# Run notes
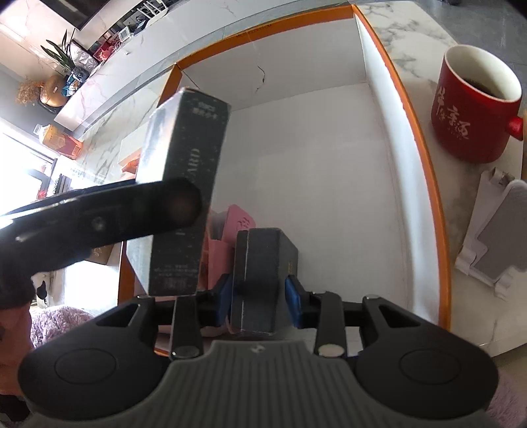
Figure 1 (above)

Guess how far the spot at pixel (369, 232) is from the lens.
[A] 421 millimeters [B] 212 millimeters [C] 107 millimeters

[B]

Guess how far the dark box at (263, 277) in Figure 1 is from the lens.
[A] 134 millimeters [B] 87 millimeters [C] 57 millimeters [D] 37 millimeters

[A]

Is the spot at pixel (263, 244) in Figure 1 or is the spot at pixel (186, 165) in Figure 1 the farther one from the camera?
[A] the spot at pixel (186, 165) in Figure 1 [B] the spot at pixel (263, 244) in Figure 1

[B]

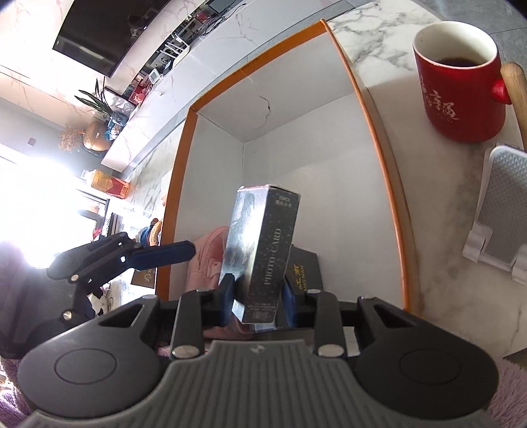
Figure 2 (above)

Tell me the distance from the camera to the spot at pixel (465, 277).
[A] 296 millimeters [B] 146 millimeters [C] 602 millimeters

[B]

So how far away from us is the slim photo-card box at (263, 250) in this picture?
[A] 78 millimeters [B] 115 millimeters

[B]

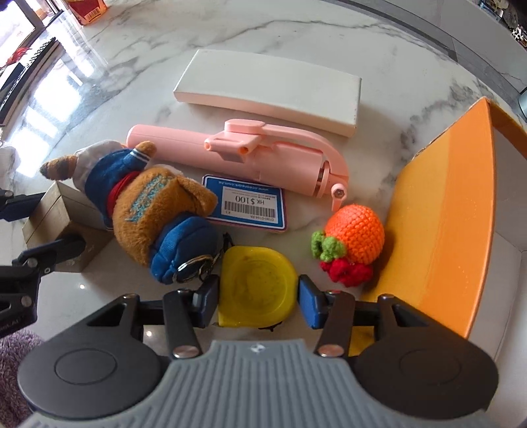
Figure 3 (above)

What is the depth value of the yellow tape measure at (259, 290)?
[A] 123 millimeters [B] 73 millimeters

[A]

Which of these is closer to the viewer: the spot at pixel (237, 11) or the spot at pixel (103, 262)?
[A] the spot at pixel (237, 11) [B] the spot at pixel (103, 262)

[B]

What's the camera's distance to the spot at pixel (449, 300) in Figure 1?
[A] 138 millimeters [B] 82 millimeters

[B]

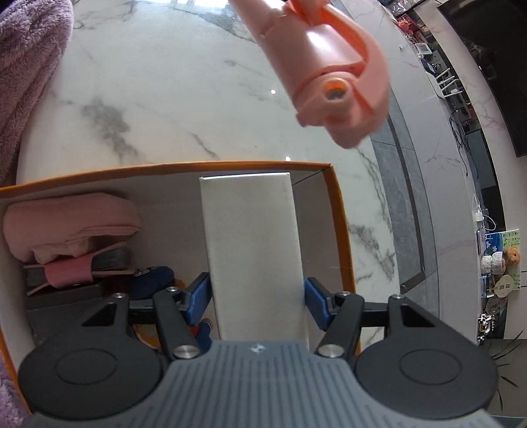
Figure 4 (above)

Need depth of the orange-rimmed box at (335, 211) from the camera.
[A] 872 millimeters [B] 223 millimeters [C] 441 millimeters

[B]

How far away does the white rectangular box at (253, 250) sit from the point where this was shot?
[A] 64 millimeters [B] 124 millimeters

[B]

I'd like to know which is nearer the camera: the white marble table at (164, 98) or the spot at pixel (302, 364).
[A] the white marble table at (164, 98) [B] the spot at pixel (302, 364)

[B]

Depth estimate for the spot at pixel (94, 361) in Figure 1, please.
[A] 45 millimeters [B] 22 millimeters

[A]

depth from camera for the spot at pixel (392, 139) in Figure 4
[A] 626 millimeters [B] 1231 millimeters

[B]

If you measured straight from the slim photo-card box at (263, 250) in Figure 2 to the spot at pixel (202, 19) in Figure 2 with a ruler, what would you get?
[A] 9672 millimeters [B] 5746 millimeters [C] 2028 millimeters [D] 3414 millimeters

[C]

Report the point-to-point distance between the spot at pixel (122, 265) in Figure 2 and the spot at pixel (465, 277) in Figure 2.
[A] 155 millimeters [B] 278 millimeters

[B]

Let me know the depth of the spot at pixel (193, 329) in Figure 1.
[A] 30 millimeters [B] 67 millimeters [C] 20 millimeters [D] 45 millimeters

[B]

